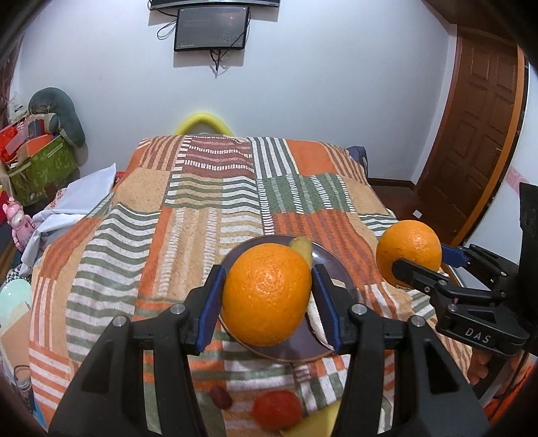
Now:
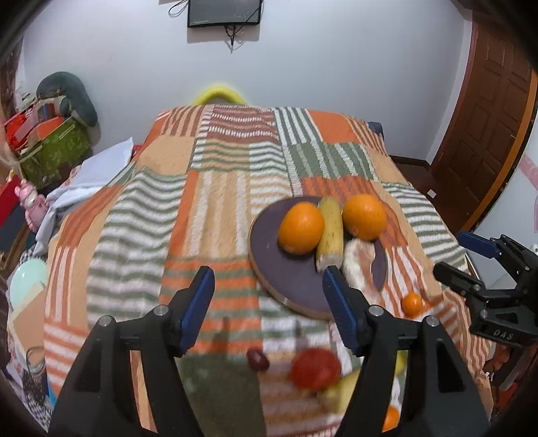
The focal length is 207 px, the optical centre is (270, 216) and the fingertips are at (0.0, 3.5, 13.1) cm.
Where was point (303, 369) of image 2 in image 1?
[266, 408]
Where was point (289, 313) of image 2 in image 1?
[251, 357]
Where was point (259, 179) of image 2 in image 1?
[231, 216]
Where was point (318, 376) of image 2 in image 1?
[281, 415]
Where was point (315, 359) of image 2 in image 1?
[278, 399]
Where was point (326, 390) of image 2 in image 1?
[289, 428]
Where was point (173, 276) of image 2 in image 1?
[143, 314]
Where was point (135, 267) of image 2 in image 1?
[108, 304]
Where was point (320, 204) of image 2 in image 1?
[291, 244]
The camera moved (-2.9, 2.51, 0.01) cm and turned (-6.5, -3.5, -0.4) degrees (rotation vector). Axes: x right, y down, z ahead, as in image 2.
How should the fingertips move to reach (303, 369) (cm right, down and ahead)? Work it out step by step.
Match in image 1: (266, 408)
Lens distortion: too large to triangulate
Depth ≈ 14.4 cm
Right of the camera ≈ 2.9 cm
Down from the camera ≈ 13.4 cm
From the fingertips = (right, down, depth) - fingertips = (2.9, 13.4, 14.4) - (0.0, 3.5, 13.1) = (2.9, 9.9, 1.3) cm
Would the fingertips close on that exact spot? no
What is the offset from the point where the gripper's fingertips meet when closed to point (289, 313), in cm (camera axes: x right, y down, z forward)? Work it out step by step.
Match in image 1: (251, 357)
Lens distortion: too large to triangulate
Depth ≈ 21.1 cm
Right of the camera ≈ 2.1 cm
Down from the camera ≈ 10.7 cm
From the fingertips = (right, down, depth) - fingertips = (2.1, 10.7, 21.1) - (0.0, 3.5, 13.1) = (2.1, 7.2, 8.0) cm
Would the fingertips close on that exact spot? no
